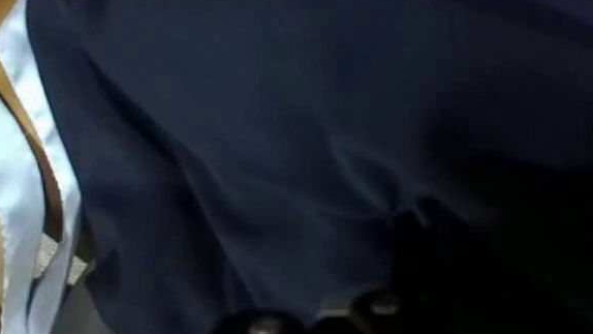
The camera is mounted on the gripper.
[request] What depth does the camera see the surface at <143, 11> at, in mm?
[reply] 171
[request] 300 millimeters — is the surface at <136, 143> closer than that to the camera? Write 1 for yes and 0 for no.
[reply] 1
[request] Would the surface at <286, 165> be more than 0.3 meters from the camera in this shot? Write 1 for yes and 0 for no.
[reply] 0
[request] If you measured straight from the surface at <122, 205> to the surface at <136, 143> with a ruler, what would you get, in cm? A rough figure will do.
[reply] 2
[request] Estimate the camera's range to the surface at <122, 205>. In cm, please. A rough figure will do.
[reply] 22
